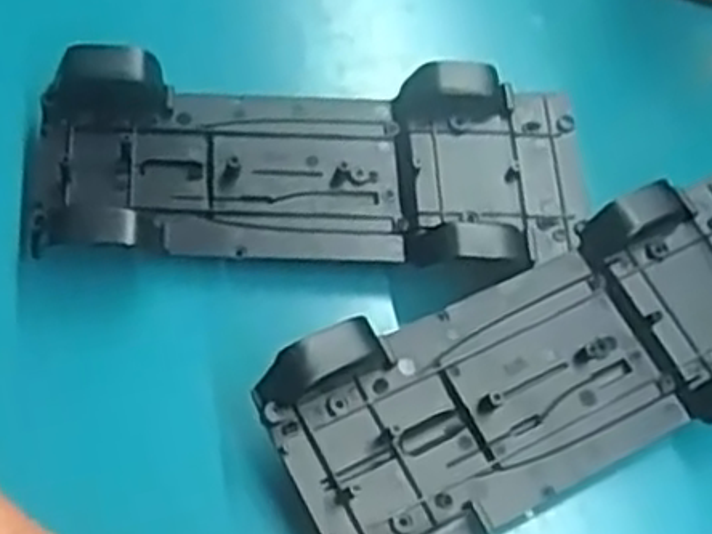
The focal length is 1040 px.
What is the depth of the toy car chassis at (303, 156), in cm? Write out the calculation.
Endpoints: (30, 146), (580, 170)
Real size ≈ 19.2 cm
Apparent size = √((580 - 30)² + (170 - 146)²) = 551 px
Distance = focal length × real size / apparent size = 1040 × 19.2 / 551 = 36.2 cm
